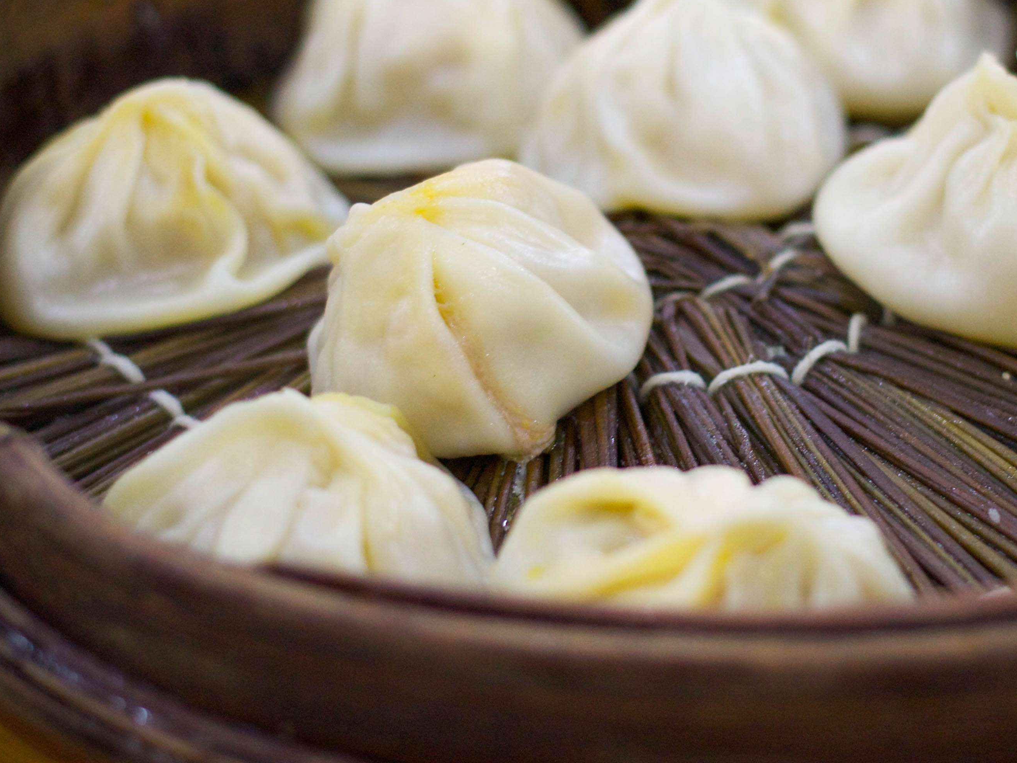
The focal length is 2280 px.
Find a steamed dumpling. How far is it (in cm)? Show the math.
Location: (696, 544)
Opposite edges: (510, 534), (892, 558)
Size in the image = √((892 − 510)² + (558 − 534)²) = 383 px
Real size ≈ 4.8 cm
Depth = focal length × real size ÷ size in the image = 2280 × 4.8 ÷ 383 = 28.6 cm
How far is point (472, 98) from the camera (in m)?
0.416
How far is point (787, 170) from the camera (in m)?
0.394
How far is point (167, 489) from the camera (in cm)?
30.8
